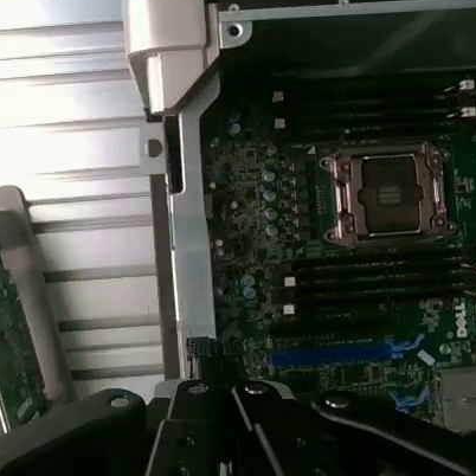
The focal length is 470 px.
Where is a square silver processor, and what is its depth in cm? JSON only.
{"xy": [388, 186], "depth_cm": 35.6}
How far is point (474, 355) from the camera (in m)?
0.357
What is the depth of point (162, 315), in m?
0.357
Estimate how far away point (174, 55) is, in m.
0.211
